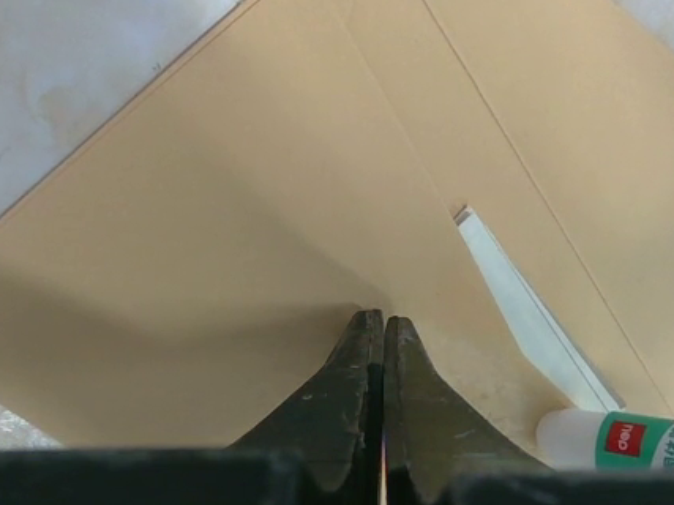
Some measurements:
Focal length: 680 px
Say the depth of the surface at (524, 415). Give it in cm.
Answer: 18.3 cm
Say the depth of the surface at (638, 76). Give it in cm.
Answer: 16.3 cm
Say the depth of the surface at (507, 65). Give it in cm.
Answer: 14.6 cm
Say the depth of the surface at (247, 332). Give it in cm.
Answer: 14.1 cm
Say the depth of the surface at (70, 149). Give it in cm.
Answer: 11.8 cm
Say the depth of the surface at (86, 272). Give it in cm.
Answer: 12.5 cm
